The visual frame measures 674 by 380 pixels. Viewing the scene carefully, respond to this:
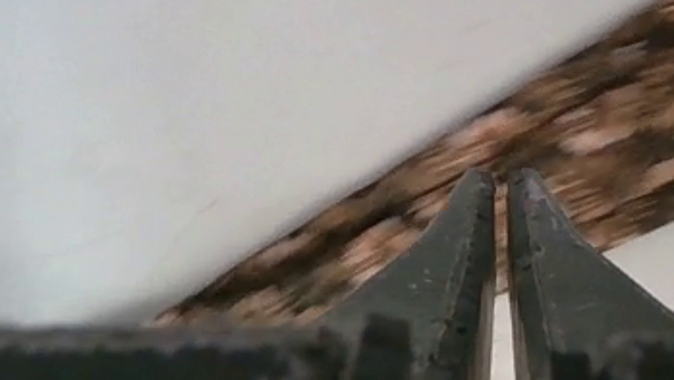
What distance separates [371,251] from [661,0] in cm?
14.3

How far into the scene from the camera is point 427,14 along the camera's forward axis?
0.291 m

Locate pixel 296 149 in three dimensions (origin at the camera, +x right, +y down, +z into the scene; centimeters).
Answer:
(-1.5, -1.6, 33.7)

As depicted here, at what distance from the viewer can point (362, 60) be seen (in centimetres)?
31.0

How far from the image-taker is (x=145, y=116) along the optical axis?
0.372 meters

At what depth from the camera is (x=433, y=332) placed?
80mm

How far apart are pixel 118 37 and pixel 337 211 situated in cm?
12.2

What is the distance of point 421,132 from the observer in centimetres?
30.6

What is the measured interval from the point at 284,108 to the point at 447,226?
0.228 metres

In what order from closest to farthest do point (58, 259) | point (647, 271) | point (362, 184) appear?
point (647, 271)
point (362, 184)
point (58, 259)

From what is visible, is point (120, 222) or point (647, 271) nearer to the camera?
point (647, 271)

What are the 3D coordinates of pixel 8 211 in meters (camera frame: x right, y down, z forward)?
(-0.151, 0.008, 0.432)

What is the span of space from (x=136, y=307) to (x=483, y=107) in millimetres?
199

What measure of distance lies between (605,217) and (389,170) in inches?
3.31

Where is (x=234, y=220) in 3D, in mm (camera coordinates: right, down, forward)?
(-40, 12, 363)

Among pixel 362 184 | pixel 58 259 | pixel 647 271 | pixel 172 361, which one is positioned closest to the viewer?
pixel 172 361

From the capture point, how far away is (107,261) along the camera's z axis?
408 millimetres

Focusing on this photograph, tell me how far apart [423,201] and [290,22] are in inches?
3.36

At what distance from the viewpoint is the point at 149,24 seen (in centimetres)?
35.7

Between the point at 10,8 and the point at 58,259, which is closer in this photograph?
the point at 10,8

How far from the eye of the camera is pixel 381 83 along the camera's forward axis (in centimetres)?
30.9

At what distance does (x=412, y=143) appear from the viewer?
0.309m

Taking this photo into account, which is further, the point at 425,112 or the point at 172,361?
the point at 425,112
